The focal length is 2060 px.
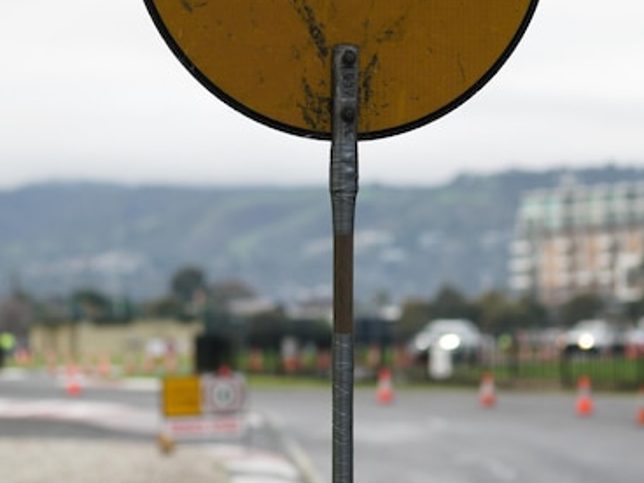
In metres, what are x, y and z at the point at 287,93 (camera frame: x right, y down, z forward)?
(-0.07, -0.29, 4.04)

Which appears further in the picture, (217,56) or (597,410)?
(597,410)

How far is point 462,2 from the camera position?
13.5ft

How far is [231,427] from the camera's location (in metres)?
24.8

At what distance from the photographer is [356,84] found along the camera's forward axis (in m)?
4.03

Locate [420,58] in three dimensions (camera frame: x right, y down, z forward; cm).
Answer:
(20, -36, 409)

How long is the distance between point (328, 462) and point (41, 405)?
55.3 ft

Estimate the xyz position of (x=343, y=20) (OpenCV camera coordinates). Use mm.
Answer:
(43, -436, 4050)

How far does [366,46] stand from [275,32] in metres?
0.18

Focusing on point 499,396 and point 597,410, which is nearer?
point 597,410

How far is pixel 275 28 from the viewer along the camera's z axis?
4.03 metres

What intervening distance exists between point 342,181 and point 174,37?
43 cm

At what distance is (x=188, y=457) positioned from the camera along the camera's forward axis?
26.4m

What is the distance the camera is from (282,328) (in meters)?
74.8

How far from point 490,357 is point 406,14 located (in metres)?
62.2

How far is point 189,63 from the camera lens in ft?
13.2

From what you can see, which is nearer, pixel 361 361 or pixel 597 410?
pixel 597 410

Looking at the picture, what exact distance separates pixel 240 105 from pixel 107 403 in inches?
1573

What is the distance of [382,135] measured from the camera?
4.05 metres

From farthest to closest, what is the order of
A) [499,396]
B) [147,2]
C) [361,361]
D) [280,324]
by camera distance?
[280,324]
[361,361]
[499,396]
[147,2]

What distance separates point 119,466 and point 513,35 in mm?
21392

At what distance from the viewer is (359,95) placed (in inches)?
160

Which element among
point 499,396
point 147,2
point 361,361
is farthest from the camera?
point 361,361
